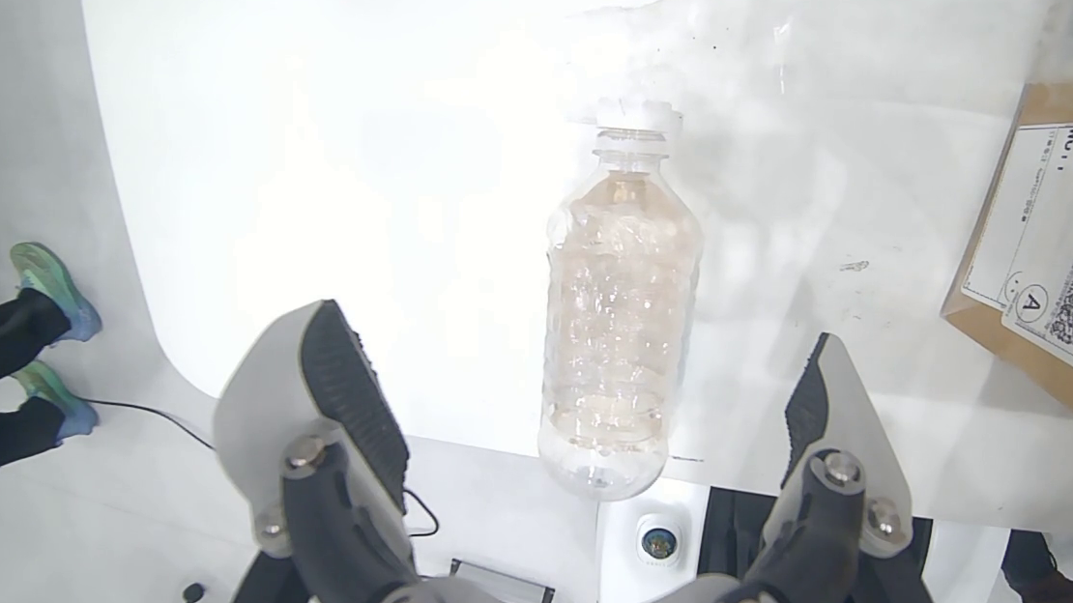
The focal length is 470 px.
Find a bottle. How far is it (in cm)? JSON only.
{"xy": [625, 241], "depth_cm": 18.1}
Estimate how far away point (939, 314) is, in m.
0.227
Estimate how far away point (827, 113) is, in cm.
20.2
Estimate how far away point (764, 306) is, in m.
0.240
